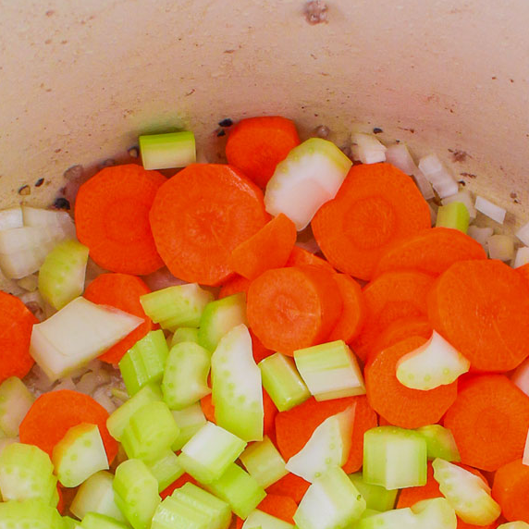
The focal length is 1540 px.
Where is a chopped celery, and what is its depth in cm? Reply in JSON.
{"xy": [238, 386], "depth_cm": 33.6}
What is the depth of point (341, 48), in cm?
32.7
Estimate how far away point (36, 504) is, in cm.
33.3
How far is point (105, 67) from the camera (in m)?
0.325
